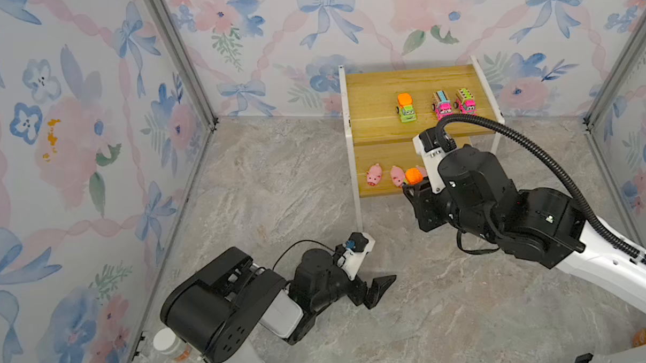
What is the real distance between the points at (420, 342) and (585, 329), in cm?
35.1
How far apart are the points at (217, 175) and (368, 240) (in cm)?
53.4
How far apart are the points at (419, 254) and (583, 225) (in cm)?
54.3
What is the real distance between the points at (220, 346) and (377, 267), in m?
0.52
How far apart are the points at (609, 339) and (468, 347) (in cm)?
30.2
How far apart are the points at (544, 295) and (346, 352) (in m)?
0.45
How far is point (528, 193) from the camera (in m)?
0.49
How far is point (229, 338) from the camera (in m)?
0.46
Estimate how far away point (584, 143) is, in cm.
117.9
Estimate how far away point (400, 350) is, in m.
0.82
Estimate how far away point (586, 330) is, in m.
0.85
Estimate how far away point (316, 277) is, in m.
0.71
